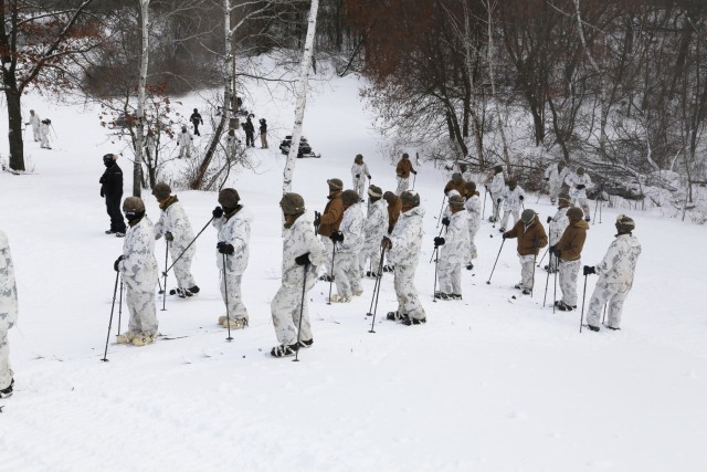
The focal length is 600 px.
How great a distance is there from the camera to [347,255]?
898cm

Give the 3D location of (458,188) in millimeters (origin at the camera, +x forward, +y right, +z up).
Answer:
(14602, 2560, 1153)

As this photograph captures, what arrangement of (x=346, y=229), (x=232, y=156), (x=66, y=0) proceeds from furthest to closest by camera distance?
(x=66, y=0) → (x=232, y=156) → (x=346, y=229)

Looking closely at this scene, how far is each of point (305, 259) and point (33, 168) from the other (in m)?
16.3

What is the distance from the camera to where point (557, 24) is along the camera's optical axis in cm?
2528

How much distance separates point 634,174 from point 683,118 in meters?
2.91

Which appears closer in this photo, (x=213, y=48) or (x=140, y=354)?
(x=140, y=354)

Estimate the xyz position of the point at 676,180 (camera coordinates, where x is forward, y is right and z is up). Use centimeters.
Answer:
(2014, 1081, 185)

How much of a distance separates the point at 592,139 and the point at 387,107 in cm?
911

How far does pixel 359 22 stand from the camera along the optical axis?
116ft

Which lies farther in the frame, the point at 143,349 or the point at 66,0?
the point at 66,0

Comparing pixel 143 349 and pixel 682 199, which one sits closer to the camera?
pixel 143 349

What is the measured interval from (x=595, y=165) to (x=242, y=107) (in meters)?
19.9

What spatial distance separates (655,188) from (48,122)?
2206cm

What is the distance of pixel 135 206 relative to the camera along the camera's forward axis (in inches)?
257

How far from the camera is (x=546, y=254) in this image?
548 inches

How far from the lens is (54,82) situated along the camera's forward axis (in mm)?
18266

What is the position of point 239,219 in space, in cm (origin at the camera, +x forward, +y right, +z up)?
(699, -133, 19)

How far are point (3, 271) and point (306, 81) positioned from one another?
8.66 m

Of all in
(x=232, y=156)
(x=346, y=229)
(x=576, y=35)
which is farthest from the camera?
(x=576, y=35)

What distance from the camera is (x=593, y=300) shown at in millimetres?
9000

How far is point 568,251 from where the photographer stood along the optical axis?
10.0m

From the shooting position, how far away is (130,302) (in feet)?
22.0
